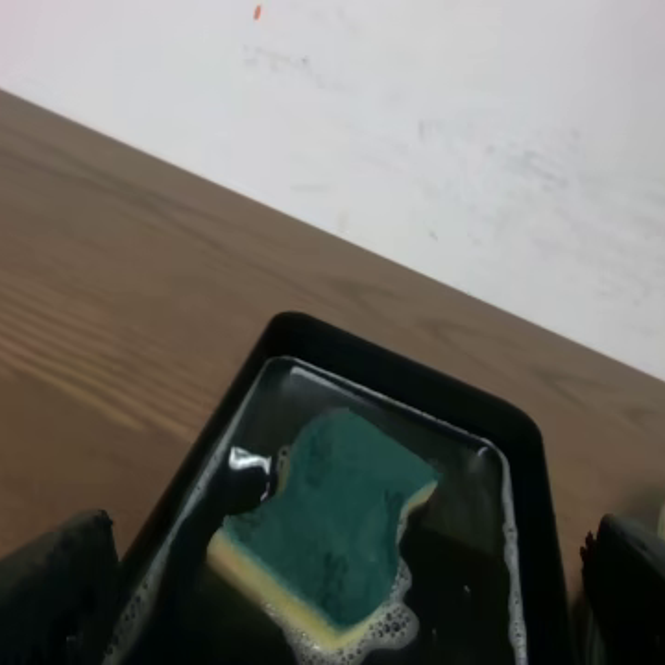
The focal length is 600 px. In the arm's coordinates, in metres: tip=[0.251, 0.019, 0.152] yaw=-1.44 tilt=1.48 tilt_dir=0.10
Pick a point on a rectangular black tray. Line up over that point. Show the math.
Rectangular black tray: at (318, 370)
Where the gripper would land: below the picture
Offset right in the picture ~ 0.034 m
Offset up in the picture ~ 0.253 m
Picture right, in the arm's axes = (cos(yaw), sin(yaw)) = (cos(-1.44), sin(-1.44)) = (0.130, -0.991)
Picture up, in the arm's axes = (-sin(yaw), cos(yaw)) = (0.991, 0.130)
Move = offset right * picture right + offset up * picture up = 0.034 * (0.130, -0.991) + 0.253 * (0.991, 0.130) = (0.255, -0.001) m
New position = tip + move = (0.251, 0.019) + (0.255, -0.001) = (0.506, 0.018) m
Length of the move = sqrt(0.255**2 + (-0.001)**2) = 0.255 m
Lined up already (within 0.02 m)? 0.255 >= 0.02, so no
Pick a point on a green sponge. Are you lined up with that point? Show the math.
Green sponge: at (305, 553)
Where the gripper would land: below the picture
Offset right in the picture ~ 0.031 m
Offset up in the picture ~ 0.100 m
Picture right, in the arm's axes = (cos(yaw), sin(yaw)) = (cos(-1.44), sin(-1.44)) = (0.130, -0.991)
Picture up, in the arm's axes = (-sin(yaw), cos(yaw)) = (0.991, 0.130)
Move = offset right * picture right + offset up * picture up = 0.031 * (0.130, -0.991) + 0.100 * (0.991, 0.130) = (0.103, -0.018) m
New position = tip + move = (0.251, 0.019) + (0.103, -0.018) = (0.354, 0.001) m
Length of the move = sqrt(0.103**2 + (-0.018)**2) = 0.105 m
Lined up (within 0.02 m)? 0.105 >= 0.02, so no
